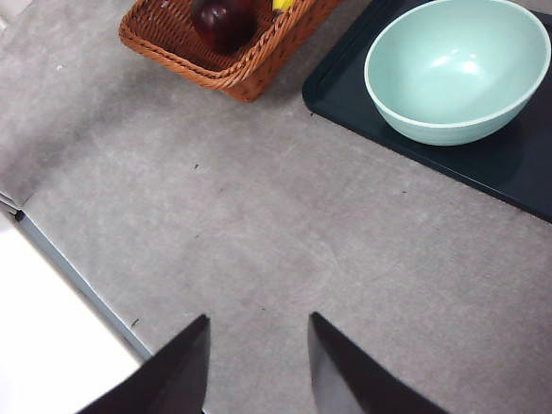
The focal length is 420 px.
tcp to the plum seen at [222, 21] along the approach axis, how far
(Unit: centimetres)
36.9 centimetres ahead.
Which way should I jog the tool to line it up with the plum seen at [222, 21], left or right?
For the plum seen at [222, 21], it's left.
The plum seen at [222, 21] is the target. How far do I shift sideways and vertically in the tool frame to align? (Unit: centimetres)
You'd move 3.5 centimetres to the left and 10.8 centimetres up.
